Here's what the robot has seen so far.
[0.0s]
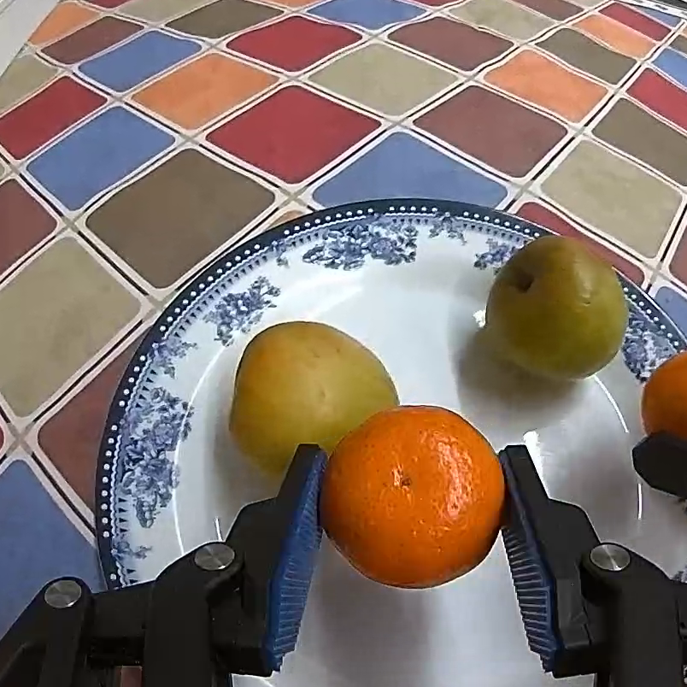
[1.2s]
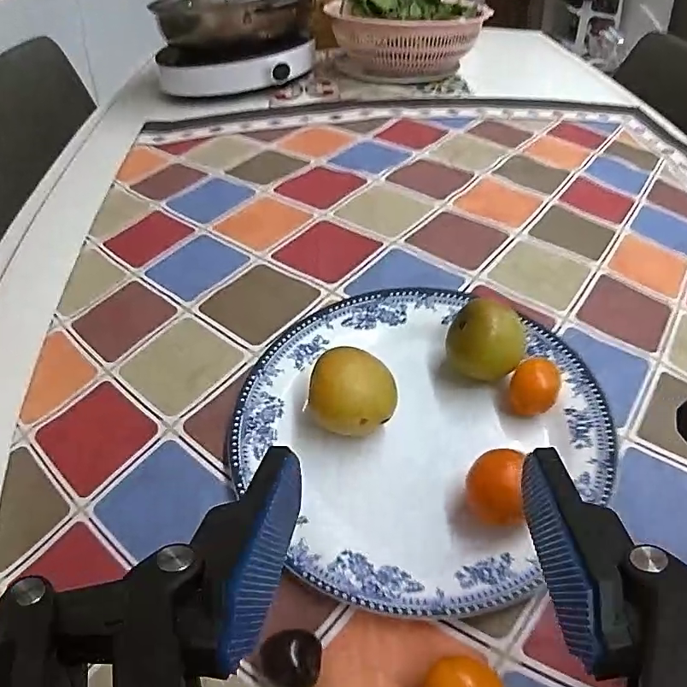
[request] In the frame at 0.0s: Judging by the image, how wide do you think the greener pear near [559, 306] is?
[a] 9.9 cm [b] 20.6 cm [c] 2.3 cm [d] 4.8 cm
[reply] [d] 4.8 cm
